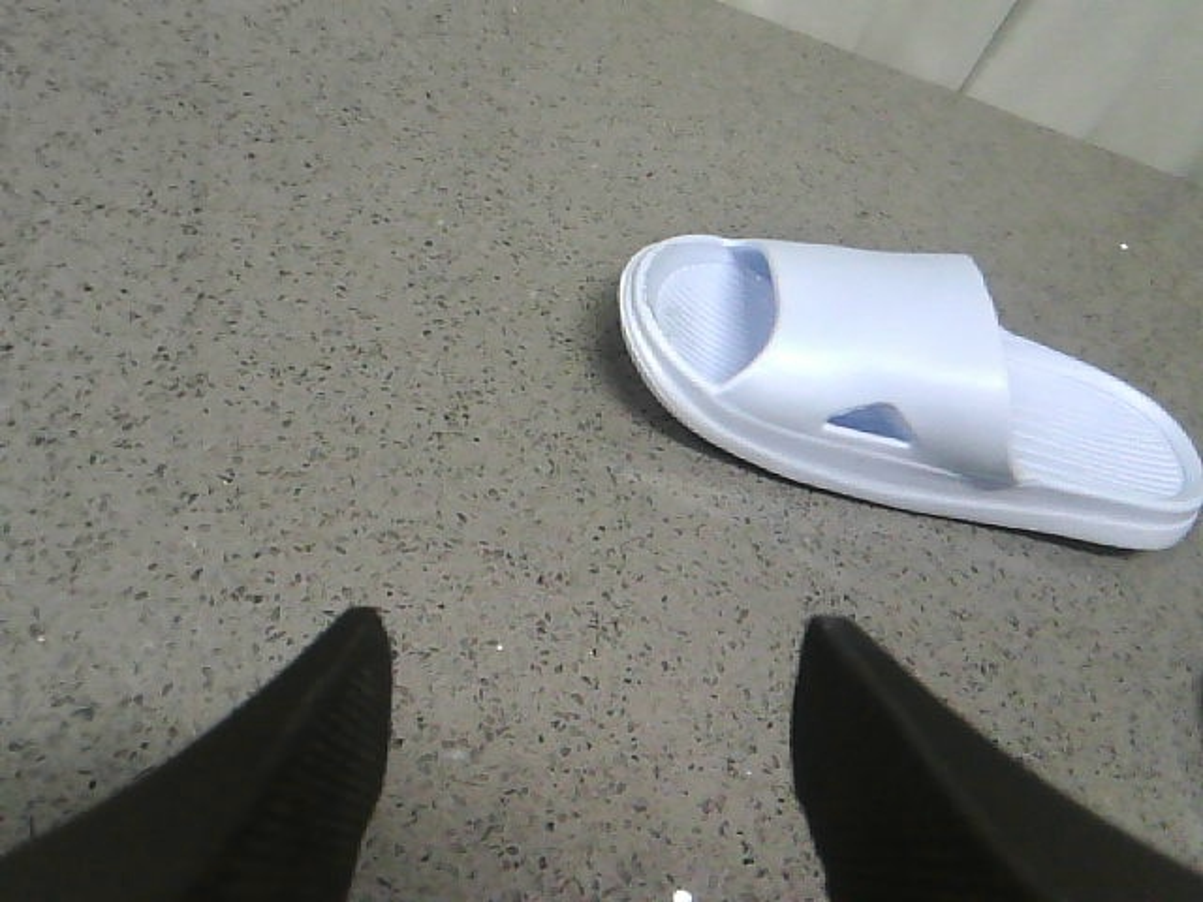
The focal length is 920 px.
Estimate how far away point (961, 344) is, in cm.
30.5
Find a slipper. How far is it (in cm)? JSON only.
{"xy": [861, 374], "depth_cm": 29.6}
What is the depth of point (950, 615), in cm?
30.7
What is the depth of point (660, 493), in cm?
29.7
